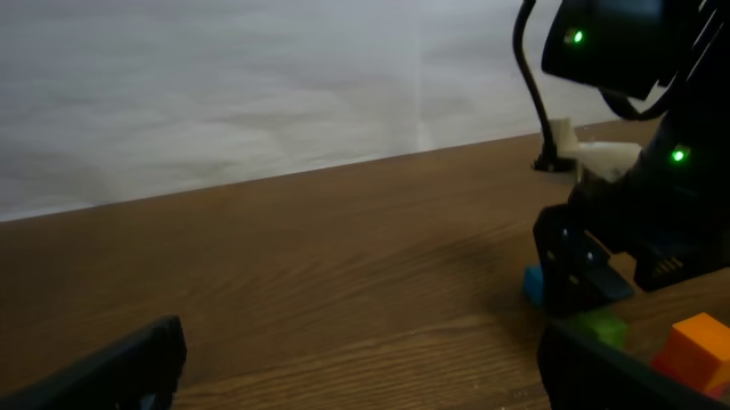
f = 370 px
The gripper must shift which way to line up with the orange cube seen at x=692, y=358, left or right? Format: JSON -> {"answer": "right"}
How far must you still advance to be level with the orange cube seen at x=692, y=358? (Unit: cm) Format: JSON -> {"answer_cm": 10.3}
